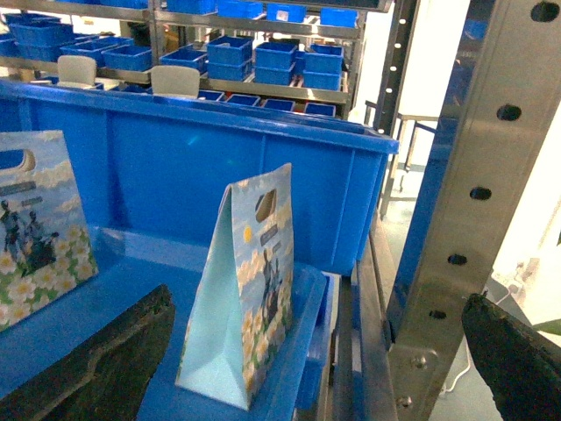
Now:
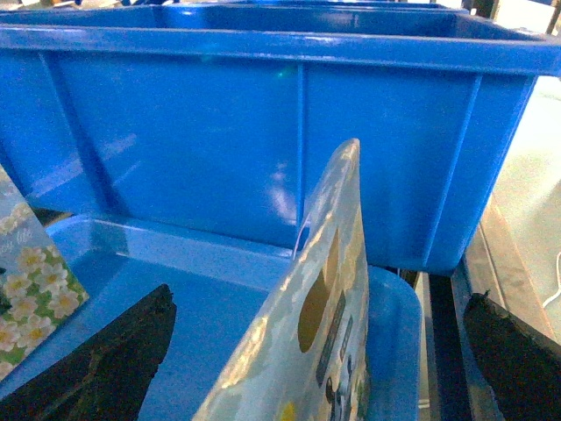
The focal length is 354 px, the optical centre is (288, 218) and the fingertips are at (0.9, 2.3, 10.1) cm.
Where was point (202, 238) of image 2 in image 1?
[182, 241]
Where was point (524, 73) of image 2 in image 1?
[375, 151]
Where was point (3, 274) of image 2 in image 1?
[57, 236]
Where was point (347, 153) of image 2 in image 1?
[284, 166]
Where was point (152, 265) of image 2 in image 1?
[140, 260]
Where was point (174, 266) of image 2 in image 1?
[157, 260]
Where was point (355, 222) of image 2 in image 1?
[286, 202]
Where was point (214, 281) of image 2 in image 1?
[185, 271]
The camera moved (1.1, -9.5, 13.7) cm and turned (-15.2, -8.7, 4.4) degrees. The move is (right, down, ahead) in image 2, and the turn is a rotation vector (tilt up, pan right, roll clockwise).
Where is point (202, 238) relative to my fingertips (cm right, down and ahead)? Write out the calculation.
Same point in image 1: (182, 241)
Lens distortion: small
Without the rotation = (182, 241) rotated by (15.2, 8.7, -4.4) degrees = (236, 153)
Parallax in y = 153 - 238 = -85 px
Pixels from centre = 153 - 218 = -65 px
Depth = (focal length * move down - pixels from centre * move ahead) / parallax = (354 * (-9.5) - (-65) * 13.7) / (-85) = (-3363 - (-890.5)) / (-85) = -2472.5 / (-85) = 29.1 cm
Right of the camera = (x - centre x) * depth / focal length = (202 - 288) * 29.1 / 354 = -7.1 cm
Down from the camera = (y - centre y) * depth / focal length = (238 - 218) * 29.1 / 354 = 1.6 cm
From the fingertips = (right, down, depth) - fingertips = (-7.1, 1.6, 29.1) - (0.9, 2.3, 10.1) = (-8.0, -0.7, 19.0) cm
Between the fingers? no
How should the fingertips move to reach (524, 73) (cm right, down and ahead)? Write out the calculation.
Same point in image 1: (375, 151)
Lens distortion: small
Without the rotation = (375, 151) rotated by (15.2, 8.7, -4.4) degrees = (437, 29)
Parallax in x = 437 - 524 = -87 px
Pixels from centre = 437 - 288 = 149 px
Depth = (focal length * move right - pixels from centre * move ahead) / parallax = (354 * 1.1 - 149 * 13.7) / (-87) = (389.4 - 2041.3) / (-87) = -1651.9 / (-87) = 19.0 cm
Right of the camera ~ 12.8 cm
Down from the camera ~ -7.9 cm
From the fingertips = (right, down, depth) - fingertips = (12.8, -7.9, 19.0) - (0.9, 2.3, 10.1) = (11.9, -10.2, 8.9) cm
Between the fingers? no
